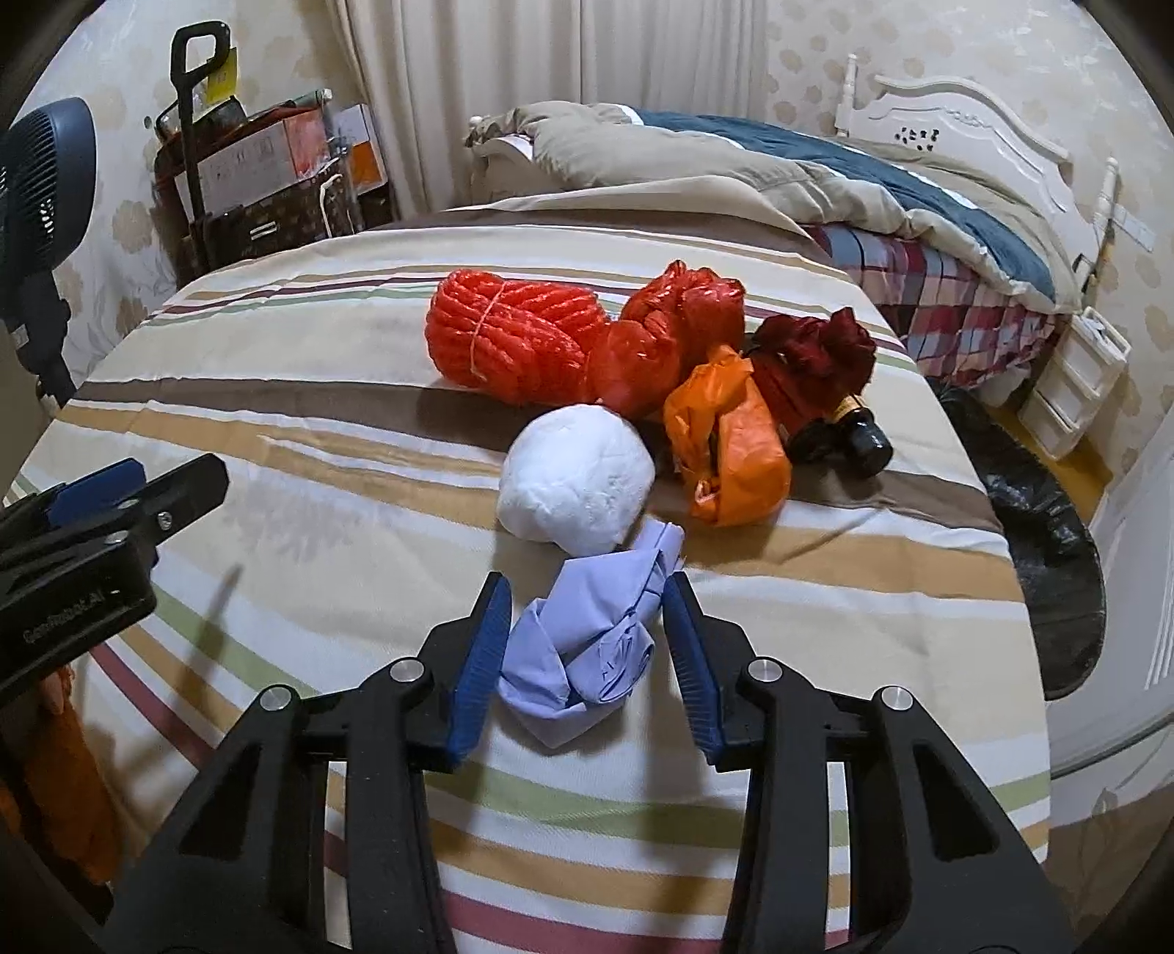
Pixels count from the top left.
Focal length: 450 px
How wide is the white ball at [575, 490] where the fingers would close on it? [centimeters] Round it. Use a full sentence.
The real-world width of the white ball at [575, 490] is close to 5 cm.

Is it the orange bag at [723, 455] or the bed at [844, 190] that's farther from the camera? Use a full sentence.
When the orange bag at [723, 455] and the bed at [844, 190] are compared by camera distance, the farther is the bed.

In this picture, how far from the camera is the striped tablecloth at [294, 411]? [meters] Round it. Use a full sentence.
Looking through the camera, the striped tablecloth at [294, 411] is about 0.20 m away.

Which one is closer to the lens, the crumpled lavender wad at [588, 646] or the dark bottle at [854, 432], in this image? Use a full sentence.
Comparing how far the crumpled lavender wad at [588, 646] and the dark bottle at [854, 432] are from the camera, the nearer is the crumpled lavender wad.

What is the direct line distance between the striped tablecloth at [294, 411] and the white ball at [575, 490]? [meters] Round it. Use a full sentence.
The striped tablecloth at [294, 411] and the white ball at [575, 490] sit about 0.17 m from each other.

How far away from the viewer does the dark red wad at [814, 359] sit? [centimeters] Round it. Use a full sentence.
From the lens, the dark red wad at [814, 359] is about 14 cm away.

